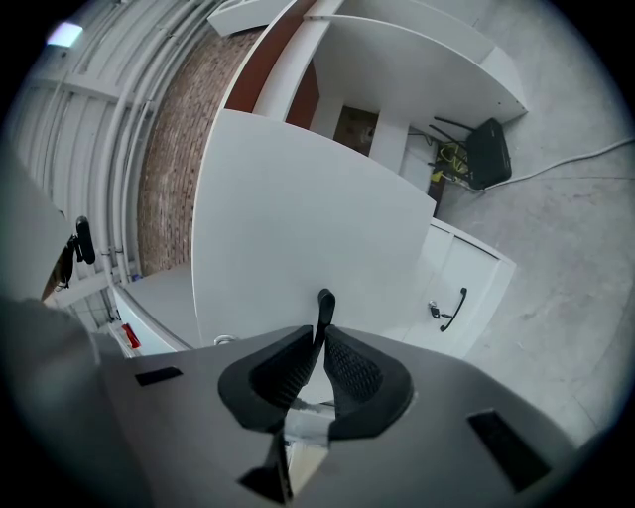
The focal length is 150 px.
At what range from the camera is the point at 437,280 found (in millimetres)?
252

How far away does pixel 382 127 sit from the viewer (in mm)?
517

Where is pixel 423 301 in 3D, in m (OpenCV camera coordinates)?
(0.216, 0.101, 0.265)

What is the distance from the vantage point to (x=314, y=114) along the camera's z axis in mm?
543

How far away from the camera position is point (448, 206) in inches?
23.11

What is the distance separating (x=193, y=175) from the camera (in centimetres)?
78.7

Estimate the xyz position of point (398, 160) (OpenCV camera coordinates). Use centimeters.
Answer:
(34.7, -40.3, 54.7)

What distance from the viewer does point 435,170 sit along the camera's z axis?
57.3cm

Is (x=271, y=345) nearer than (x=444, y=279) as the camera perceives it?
Yes

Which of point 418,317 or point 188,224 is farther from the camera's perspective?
point 188,224

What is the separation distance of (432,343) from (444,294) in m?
0.145

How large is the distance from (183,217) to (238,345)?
50.95 inches

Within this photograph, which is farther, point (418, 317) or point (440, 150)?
point (440, 150)

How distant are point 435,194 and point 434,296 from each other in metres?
0.619

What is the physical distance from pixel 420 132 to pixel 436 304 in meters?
0.772

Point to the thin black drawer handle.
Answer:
[325,303]

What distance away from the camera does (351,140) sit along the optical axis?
2.118 ft

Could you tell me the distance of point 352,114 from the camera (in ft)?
1.954
